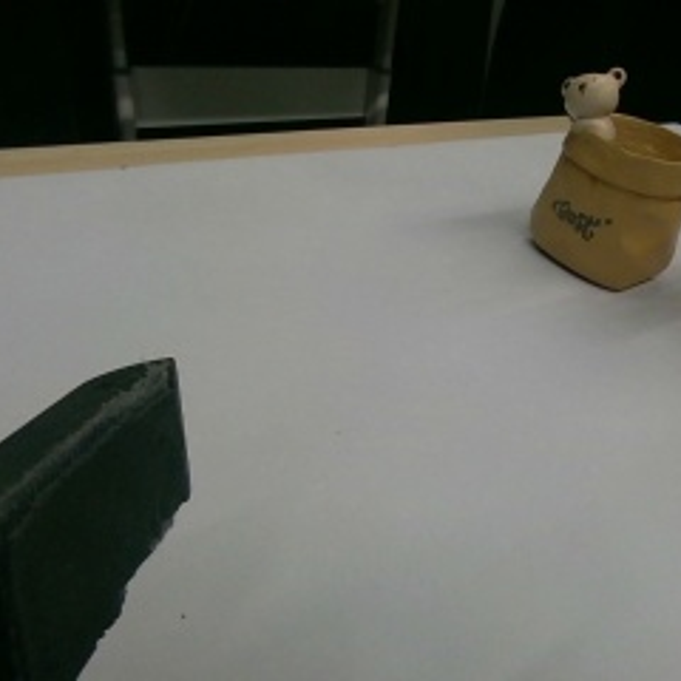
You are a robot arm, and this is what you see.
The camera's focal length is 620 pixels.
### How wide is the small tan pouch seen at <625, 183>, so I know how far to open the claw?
About 7.6 cm.

